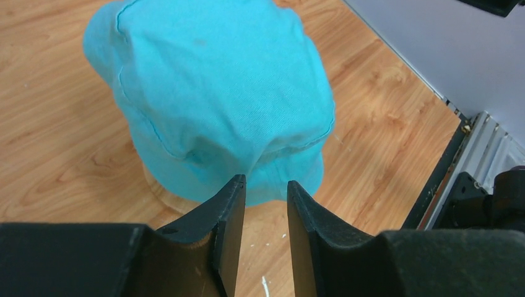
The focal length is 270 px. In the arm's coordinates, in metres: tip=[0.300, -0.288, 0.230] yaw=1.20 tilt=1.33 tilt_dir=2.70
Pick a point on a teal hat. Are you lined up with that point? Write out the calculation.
Teal hat: at (208, 65)
Spot straight below the gripper: (217, 235)
Gap right in the picture ≈ -0.040 m
Gap up in the picture ≈ 0.059 m
Picture right, in the arm's axes = (cos(yaw), sin(yaw)) = (cos(1.20), sin(1.20)) = (0.362, 0.932)
Picture up, in the arm's axes = (-sin(yaw), cos(yaw)) = (-0.932, 0.362)
Move = gap right × picture right + gap up × picture up = -0.040 × (0.362, 0.932) + 0.059 × (-0.932, 0.362) = (-0.069, -0.016) m
New position = tip + move = (0.300, -0.288) + (-0.069, -0.016) = (0.231, -0.304) m
Length of the move = √((-0.069)² + (-0.016)²) = 0.071 m
Lined up (within 0.02 m)? 0.071 ≥ 0.02, so no
